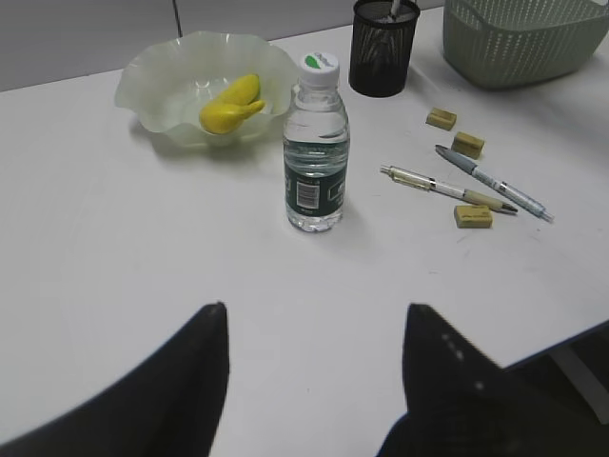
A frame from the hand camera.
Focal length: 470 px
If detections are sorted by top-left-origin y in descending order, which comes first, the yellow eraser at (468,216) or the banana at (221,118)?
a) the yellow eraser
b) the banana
a
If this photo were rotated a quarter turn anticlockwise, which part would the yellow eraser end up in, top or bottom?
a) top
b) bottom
a
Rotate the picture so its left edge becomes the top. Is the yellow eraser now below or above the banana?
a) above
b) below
b
